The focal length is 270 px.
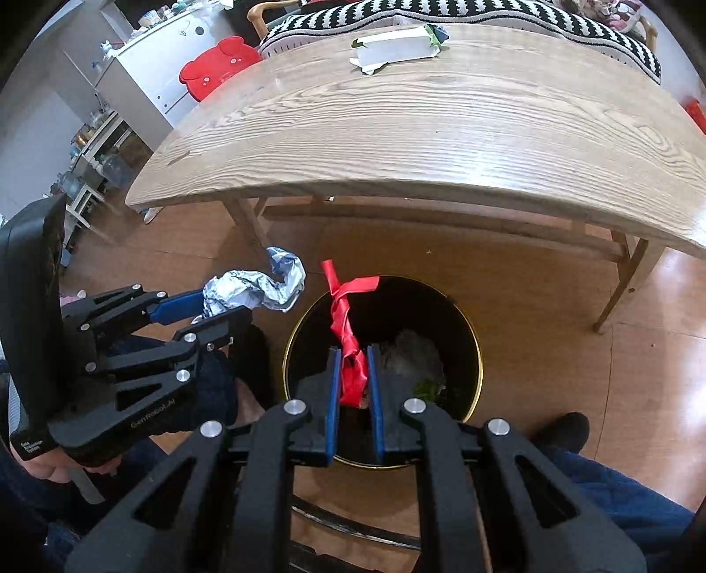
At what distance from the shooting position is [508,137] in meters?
0.154

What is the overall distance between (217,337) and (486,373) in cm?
50.7

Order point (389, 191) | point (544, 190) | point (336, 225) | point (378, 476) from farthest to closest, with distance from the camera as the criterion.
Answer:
point (336, 225), point (378, 476), point (389, 191), point (544, 190)

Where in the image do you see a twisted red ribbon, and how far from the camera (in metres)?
(343,320), 0.138 metres

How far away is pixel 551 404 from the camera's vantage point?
40.4cm

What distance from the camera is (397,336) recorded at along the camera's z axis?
0.491 meters

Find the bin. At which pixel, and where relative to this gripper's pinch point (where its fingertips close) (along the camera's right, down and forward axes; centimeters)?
(467, 344), offset (13.7, 3.2, 17.7)

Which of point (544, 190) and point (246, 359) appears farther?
point (246, 359)

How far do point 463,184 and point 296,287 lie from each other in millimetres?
127

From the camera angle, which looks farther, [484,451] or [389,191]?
[389,191]

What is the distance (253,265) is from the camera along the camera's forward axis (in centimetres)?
77.8

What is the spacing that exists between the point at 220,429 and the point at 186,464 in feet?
0.053

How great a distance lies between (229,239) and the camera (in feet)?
2.863

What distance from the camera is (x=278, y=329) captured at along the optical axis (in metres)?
0.664

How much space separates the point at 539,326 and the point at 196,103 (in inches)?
64.64

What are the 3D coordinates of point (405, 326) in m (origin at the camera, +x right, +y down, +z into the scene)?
(0.092, 0.068, 0.477)

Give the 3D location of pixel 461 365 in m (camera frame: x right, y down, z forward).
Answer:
(0.153, 0.109, 0.352)

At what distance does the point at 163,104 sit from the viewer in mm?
801

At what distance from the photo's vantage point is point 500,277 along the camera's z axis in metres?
0.548
